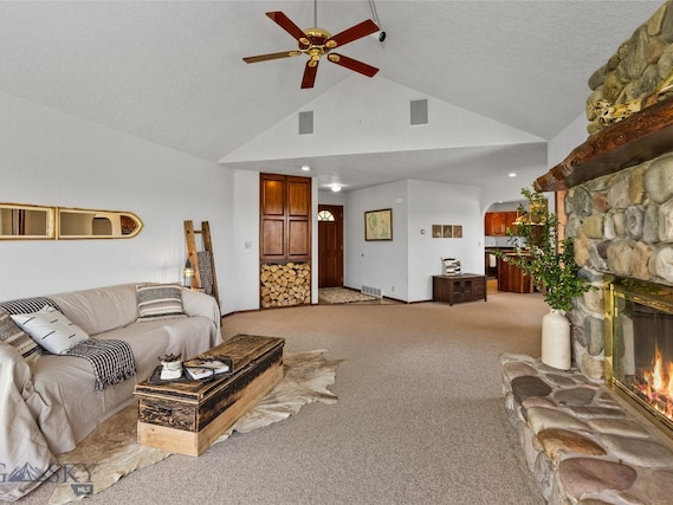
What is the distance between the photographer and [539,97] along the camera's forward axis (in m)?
3.57

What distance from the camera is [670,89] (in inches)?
56.0

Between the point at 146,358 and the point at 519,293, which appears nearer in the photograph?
the point at 146,358

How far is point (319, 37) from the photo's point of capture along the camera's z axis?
8.40ft

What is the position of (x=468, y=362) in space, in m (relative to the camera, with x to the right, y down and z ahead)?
(1.32, 1.10, 3.59)

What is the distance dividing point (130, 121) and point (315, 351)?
3170mm

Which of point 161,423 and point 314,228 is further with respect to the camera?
point 314,228

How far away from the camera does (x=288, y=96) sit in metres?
4.66

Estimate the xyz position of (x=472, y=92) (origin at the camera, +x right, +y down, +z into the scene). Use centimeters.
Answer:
(154, -181, 406)

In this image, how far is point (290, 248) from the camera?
656 centimetres

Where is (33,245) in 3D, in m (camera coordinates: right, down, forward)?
(-2.62, -0.06, 3.06)

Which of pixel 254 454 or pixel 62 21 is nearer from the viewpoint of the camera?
pixel 254 454

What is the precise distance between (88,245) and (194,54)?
7.02 feet

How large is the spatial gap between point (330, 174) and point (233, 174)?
1693mm

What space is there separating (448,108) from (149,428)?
4610 millimetres

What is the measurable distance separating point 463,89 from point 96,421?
15.1ft

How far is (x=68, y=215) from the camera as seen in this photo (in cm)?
336

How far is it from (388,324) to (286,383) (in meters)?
2.43

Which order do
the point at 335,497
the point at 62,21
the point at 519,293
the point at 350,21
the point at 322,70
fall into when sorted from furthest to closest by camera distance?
the point at 519,293 → the point at 322,70 → the point at 350,21 → the point at 62,21 → the point at 335,497

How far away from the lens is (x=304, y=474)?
1904mm

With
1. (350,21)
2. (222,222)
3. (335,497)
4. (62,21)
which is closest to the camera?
(335,497)

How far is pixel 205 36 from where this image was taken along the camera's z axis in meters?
3.22

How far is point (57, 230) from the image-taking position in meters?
3.24
